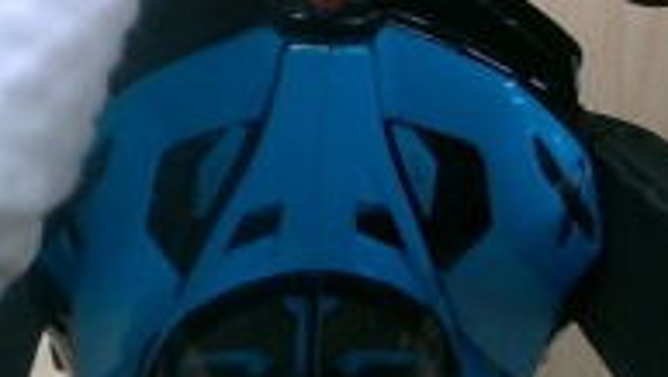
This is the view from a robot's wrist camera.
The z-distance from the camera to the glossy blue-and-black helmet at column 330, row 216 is 7.4 centimeters.
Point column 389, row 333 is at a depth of 7.8 centimeters.
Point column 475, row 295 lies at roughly 8.2 centimeters from the camera.
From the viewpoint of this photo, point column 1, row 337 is 7.8 centimeters away.
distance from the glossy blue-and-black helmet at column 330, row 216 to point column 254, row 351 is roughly 1.6 centimeters
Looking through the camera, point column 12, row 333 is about 8.0 centimeters away.
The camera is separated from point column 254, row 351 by 7.8 centimeters.
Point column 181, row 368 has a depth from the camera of 7.9 centimeters.
